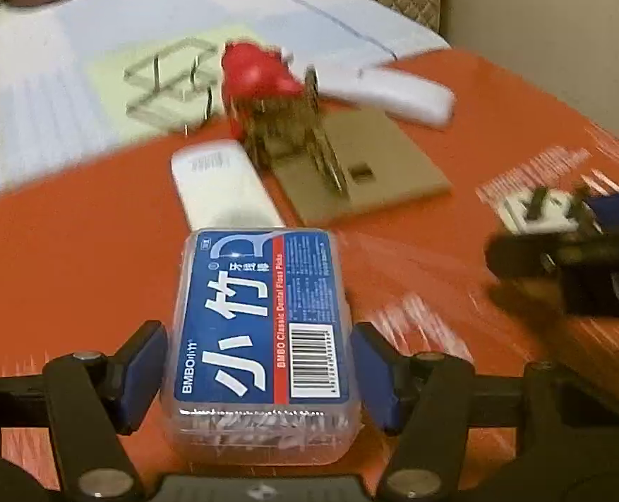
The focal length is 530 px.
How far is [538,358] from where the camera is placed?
20.8cm

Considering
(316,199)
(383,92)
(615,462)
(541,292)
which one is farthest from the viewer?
(383,92)

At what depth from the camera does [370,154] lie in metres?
0.291

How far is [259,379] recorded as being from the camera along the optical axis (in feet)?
0.392

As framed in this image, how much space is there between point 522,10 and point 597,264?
0.873m

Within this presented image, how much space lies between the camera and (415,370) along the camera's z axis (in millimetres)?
110

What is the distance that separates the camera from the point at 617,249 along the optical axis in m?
0.125

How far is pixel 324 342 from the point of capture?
0.423 feet

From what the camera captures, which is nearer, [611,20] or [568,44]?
[611,20]

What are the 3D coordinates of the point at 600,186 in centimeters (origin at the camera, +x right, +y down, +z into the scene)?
(18.3, -3.6, 29.2)

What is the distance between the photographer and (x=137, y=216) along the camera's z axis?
10.37 inches

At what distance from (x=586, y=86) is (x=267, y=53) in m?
0.714

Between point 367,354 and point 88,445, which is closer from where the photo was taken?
point 88,445

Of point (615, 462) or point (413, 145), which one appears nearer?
point (615, 462)

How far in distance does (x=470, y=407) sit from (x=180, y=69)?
1.164 feet

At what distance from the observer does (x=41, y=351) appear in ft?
0.664

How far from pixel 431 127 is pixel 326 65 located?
3.40 inches

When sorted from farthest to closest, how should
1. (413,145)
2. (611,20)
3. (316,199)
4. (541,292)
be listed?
(611,20) → (413,145) → (316,199) → (541,292)

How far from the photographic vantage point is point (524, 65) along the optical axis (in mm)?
880

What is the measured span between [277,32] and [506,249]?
1.020 feet

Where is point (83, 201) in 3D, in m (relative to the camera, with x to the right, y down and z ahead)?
(-0.124, -0.026, 0.270)

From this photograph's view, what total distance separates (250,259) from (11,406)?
0.264 feet

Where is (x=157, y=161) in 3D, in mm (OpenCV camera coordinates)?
(-89, -52, 297)
